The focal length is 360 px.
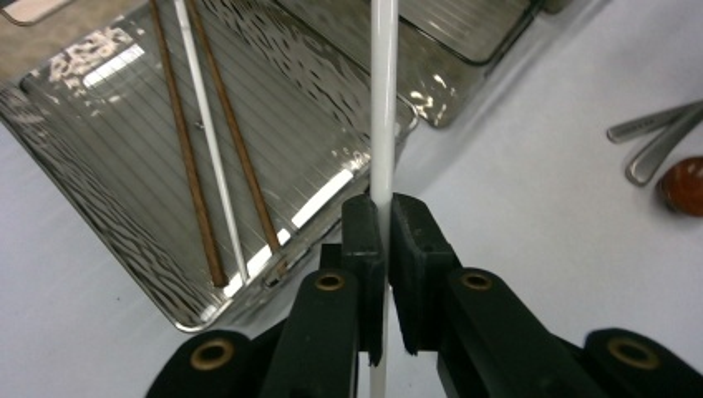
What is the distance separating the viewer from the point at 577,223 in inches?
10.04

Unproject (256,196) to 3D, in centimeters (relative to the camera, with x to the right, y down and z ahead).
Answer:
(-6.5, -0.2, 24.6)

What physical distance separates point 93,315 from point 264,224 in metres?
0.119

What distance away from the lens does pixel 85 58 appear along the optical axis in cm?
28.2

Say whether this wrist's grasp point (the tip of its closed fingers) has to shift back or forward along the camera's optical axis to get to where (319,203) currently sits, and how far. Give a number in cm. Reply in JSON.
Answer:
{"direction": "forward", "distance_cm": 13.7}

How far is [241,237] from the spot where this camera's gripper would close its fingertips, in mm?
152

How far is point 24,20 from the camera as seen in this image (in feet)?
0.827

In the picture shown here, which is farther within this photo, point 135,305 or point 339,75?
point 339,75

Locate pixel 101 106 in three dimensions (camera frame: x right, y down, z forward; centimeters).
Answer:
(-18.8, -7.0, 26.9)

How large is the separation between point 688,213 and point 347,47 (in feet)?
0.866

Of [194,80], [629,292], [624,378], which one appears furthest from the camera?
[194,80]

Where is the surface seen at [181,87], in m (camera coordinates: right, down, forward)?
(-0.131, -0.087, 0.277)

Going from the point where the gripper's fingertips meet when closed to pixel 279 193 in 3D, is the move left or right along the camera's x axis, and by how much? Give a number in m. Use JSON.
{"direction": "left", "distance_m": 0.060}

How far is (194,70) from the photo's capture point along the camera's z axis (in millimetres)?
277

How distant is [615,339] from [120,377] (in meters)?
0.252

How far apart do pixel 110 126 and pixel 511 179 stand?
0.298 m

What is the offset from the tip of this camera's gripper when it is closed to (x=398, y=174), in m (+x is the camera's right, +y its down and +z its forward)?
(0.025, -0.025, 0.149)

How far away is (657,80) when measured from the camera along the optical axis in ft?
0.979

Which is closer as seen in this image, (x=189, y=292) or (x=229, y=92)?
(x=189, y=292)

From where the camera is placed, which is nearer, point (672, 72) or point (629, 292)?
point (629, 292)

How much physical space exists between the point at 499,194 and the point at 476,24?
15.6cm

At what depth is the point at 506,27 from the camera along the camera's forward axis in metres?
0.309

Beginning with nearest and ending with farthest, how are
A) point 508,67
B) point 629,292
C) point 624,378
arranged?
point 624,378, point 629,292, point 508,67

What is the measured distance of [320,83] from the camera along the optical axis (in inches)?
11.11

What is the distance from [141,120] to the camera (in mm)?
266

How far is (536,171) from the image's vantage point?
26.7 centimetres

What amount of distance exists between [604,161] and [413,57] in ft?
0.562
